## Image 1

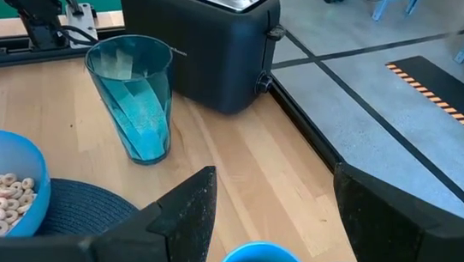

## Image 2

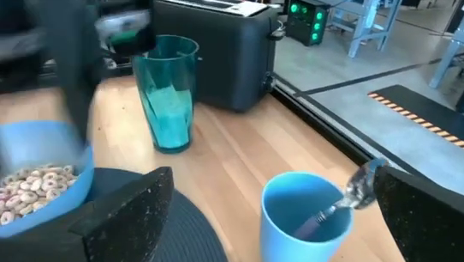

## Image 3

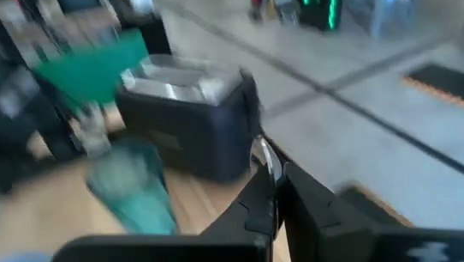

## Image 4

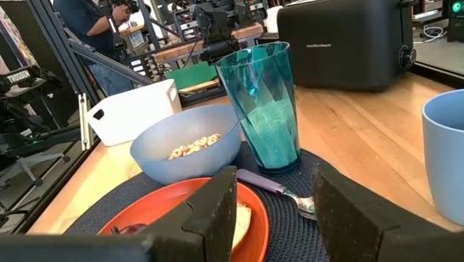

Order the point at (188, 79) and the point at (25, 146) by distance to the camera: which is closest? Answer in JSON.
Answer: {"value": "point at (25, 146)"}
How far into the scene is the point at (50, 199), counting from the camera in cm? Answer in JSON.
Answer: {"value_cm": 50}
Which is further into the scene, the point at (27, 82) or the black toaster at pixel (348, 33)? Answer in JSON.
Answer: {"value": "point at (27, 82)"}
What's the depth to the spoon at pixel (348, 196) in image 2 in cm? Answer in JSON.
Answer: {"value_cm": 23}
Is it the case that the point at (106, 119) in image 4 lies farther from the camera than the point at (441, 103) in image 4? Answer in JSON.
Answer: {"value": true}
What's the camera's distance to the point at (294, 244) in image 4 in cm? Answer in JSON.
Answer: {"value_cm": 26}
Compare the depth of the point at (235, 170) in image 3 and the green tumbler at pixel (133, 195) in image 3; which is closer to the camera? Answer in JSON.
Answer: {"value": "green tumbler at pixel (133, 195) in image 3"}
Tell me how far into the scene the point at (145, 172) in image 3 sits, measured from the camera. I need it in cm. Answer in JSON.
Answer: {"value_cm": 38}
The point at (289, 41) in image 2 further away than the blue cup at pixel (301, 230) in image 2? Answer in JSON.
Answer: {"value": true}
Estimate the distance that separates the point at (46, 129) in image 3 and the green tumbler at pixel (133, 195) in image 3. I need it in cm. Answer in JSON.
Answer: {"value_cm": 34}
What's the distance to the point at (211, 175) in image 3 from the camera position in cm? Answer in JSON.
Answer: {"value_cm": 48}
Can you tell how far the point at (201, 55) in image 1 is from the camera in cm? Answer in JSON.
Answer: {"value_cm": 41}
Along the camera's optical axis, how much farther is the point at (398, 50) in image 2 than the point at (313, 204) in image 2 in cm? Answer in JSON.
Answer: {"value_cm": 313}
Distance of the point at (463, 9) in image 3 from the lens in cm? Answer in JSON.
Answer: {"value_cm": 321}
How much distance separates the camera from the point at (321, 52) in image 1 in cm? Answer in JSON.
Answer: {"value_cm": 231}
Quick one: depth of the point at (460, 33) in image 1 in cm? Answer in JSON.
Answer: {"value_cm": 282}
